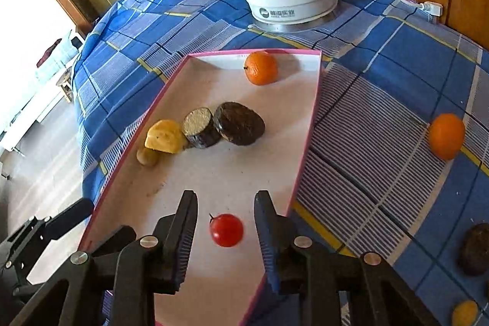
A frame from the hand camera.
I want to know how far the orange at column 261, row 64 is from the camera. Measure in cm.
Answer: 24.4
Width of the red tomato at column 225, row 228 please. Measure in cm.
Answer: 2.5
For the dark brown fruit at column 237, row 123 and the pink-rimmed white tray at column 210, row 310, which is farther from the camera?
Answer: dark brown fruit
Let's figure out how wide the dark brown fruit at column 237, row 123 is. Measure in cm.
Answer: 4.7
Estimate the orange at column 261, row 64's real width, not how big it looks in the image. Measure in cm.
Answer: 3.7
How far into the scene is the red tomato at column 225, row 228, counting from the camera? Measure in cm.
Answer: 15.9
